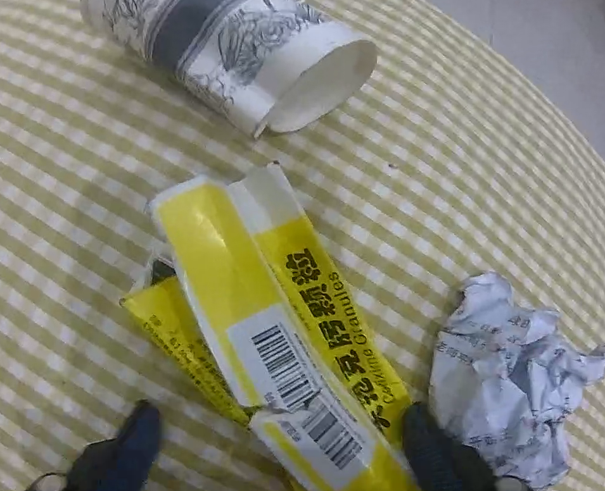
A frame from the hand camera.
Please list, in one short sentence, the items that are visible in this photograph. A paper cup, a crushed medicine box, a crumpled sheet of paper, a checked cloth and two dark gripper tips are visible.
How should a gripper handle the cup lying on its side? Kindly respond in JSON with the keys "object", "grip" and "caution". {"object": "cup lying on its side", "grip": "close gently across the sides of the cup", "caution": "use light force, as the thin wall may crumple and the cup may roll"}
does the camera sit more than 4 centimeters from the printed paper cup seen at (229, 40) Yes.
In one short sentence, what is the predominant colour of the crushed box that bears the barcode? The crushed box is predominantly yellow.
